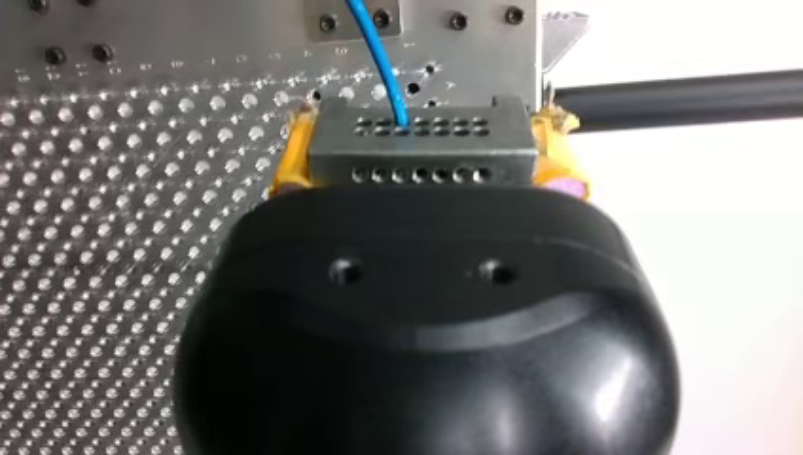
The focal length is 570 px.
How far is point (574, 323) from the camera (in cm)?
7.3
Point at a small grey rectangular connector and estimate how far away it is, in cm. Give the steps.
Position in the image: (464, 146)
Edges: (313, 141), (533, 141)
Span in the image = 533 - 313 = 220 px
True span ≈ 4.7 cm
Distance = focal length * true span / span in the image = 570 * 4.7 / 220 = 12.2 cm
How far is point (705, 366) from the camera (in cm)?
45.8
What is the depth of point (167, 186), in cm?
37.7
